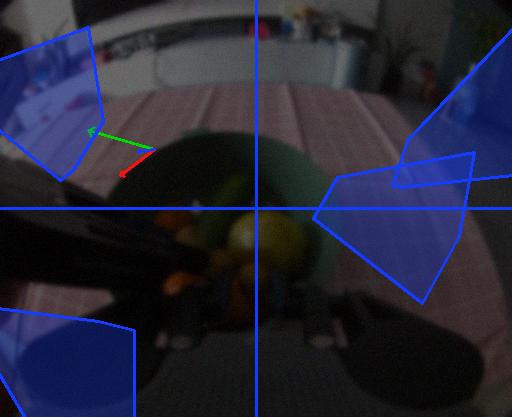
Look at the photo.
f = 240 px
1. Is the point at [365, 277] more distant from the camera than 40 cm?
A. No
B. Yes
A. No
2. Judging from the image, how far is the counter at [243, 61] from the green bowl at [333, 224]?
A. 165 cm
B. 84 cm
A. 165 cm
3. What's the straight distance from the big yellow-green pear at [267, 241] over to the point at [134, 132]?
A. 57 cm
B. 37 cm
B. 37 cm
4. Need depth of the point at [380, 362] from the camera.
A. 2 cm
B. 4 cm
B. 4 cm
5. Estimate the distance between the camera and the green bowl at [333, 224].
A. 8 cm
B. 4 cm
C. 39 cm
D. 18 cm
D. 18 cm
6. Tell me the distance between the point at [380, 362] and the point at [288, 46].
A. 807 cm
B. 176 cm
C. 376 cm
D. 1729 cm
B. 176 cm
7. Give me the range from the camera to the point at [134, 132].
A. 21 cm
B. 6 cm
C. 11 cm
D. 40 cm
D. 40 cm
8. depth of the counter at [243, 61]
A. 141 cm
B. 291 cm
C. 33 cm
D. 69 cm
A. 141 cm
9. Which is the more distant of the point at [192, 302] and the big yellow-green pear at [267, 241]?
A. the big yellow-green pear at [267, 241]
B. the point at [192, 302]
A. the big yellow-green pear at [267, 241]
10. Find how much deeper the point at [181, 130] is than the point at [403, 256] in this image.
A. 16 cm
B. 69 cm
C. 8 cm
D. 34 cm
A. 16 cm
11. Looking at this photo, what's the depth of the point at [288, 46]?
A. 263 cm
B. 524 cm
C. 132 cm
C. 132 cm
